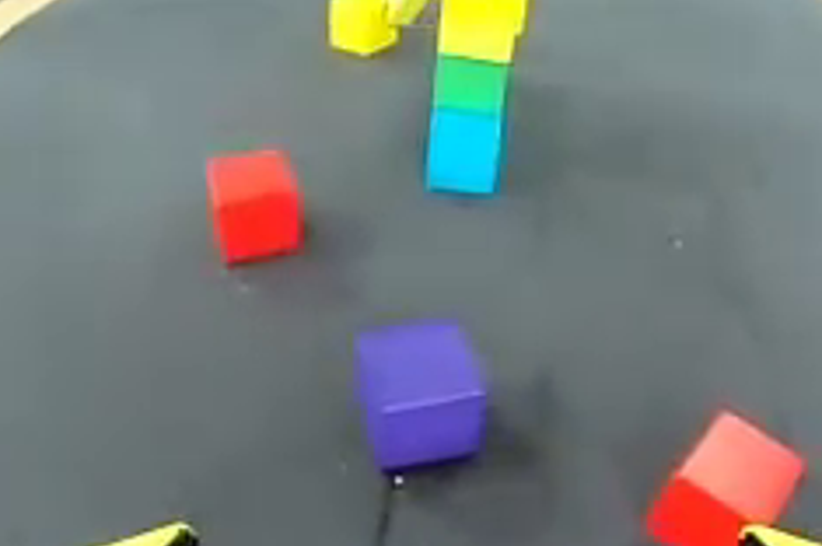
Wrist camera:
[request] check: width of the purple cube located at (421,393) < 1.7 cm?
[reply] No
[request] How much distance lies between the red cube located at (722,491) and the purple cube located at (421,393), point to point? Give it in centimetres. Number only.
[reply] 8.3
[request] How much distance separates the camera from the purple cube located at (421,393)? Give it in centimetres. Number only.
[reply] 19.6
